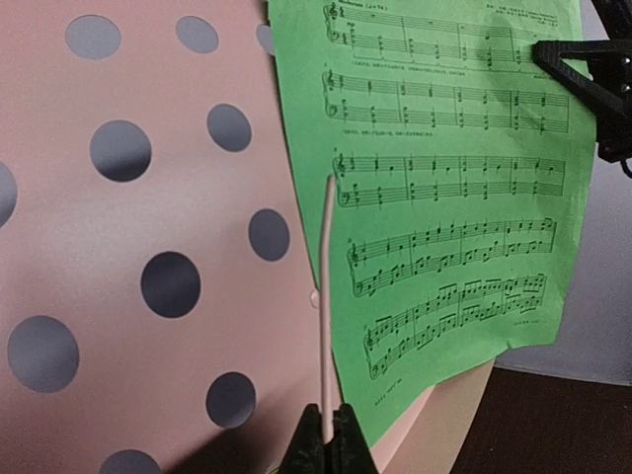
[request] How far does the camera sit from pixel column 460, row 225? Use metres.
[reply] The camera is separated from pixel column 460, row 225 by 0.175 meters.
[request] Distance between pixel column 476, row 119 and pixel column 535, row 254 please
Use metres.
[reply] As the crow flies, pixel column 476, row 119 to pixel column 535, row 254 is 0.097 meters.
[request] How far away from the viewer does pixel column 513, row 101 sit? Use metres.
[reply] Measured from the camera, pixel column 513, row 101 is 0.161 meters away.
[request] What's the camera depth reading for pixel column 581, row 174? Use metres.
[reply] Pixel column 581, row 174 sits 0.162 meters from the camera.
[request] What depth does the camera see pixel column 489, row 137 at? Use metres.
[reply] Relative to the camera, pixel column 489, row 137 sits at a depth of 0.167 meters.
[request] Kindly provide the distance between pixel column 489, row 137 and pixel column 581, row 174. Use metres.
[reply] A straight line from pixel column 489, row 137 to pixel column 581, row 174 would be 0.069 meters long.
